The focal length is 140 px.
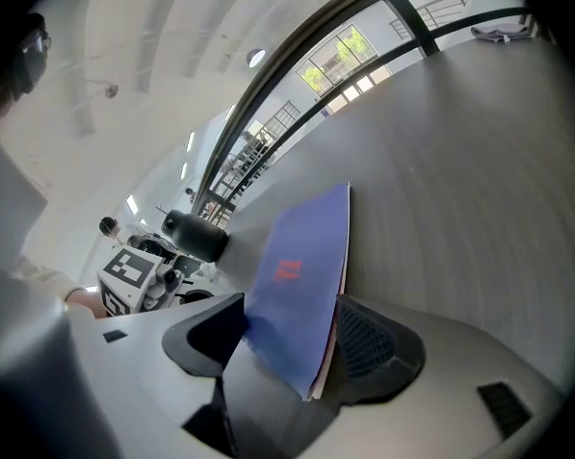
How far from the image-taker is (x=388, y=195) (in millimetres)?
116

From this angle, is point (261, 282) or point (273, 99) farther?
point (273, 99)

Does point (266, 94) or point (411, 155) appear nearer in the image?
point (411, 155)

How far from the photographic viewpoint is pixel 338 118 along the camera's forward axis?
29.5 centimetres

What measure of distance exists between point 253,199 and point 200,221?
0.622 ft

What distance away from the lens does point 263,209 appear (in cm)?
36.1

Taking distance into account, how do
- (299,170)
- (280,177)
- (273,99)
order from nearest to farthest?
(299,170), (280,177), (273,99)

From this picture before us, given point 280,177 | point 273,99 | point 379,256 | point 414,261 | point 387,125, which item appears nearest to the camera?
point 414,261

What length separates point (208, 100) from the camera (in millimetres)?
2771

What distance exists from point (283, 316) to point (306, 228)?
10.3cm

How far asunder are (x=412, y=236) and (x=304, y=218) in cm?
12.8

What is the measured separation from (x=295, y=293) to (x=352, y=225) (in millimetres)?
87

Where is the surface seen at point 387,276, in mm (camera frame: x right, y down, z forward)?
(70, 34, 88)

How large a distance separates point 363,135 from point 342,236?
17.7cm

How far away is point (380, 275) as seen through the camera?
0.303 feet

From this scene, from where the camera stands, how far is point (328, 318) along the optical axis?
0.350 ft

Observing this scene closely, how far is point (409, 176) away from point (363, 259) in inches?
3.45

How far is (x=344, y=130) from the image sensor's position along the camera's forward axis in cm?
24.2

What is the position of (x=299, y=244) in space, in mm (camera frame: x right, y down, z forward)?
(14, 19, 174)

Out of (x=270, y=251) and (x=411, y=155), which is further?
(x=270, y=251)

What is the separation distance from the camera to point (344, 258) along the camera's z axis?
118 mm

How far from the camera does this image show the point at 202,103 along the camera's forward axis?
2.653 m

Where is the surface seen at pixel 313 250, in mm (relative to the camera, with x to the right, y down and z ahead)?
(27, 22, 151)
